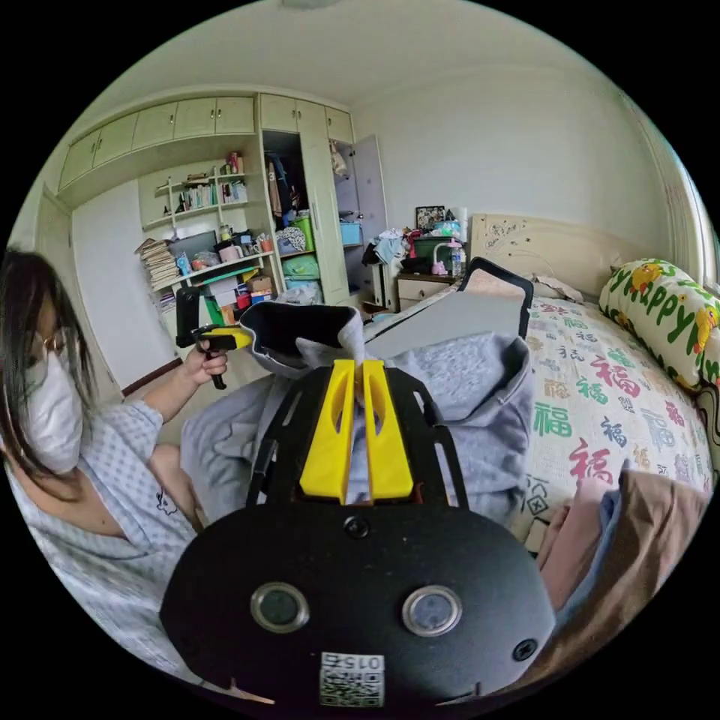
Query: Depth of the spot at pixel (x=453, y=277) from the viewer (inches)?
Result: 68.9
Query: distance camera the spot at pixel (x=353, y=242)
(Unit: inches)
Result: 109.0
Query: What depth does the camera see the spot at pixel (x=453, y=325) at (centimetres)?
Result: 84.4
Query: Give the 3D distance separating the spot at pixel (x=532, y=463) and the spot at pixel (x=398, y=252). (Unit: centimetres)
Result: 225.7
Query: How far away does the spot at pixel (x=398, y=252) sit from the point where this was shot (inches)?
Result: 81.5
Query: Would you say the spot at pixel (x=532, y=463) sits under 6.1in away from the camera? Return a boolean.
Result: false
